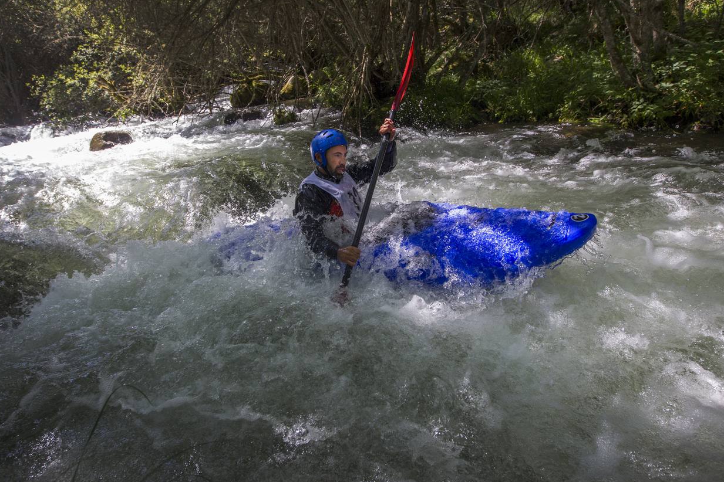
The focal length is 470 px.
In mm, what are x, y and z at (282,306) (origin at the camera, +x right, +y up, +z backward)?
(-508, -422, -3006)

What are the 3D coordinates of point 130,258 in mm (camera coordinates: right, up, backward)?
(-1826, -141, -3680)

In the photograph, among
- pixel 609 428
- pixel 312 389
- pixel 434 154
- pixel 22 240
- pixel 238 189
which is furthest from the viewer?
pixel 434 154

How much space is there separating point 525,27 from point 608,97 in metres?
2.53

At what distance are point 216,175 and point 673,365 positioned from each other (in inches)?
189

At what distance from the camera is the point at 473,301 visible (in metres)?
2.74

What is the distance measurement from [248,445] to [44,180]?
5563 millimetres

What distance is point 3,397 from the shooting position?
7.79 ft

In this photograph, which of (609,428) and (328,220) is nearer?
(609,428)

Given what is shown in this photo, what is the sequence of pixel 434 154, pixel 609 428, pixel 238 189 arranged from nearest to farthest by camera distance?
pixel 609 428, pixel 238 189, pixel 434 154

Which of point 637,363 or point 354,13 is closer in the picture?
point 637,363

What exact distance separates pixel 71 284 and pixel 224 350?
1.55 metres

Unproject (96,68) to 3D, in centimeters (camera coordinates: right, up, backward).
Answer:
(-525, 341, -911)

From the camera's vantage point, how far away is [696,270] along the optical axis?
2900 mm

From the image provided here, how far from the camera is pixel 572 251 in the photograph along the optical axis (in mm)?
2606

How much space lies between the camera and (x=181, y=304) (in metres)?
3.12

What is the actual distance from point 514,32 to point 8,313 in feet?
26.8

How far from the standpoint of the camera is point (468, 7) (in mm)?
6341

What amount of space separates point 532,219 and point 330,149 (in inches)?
51.5

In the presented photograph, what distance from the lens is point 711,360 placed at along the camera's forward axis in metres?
2.22

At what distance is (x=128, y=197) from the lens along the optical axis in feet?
17.3

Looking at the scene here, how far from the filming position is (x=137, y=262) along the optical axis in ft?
11.9

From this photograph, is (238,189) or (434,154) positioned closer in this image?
(238,189)
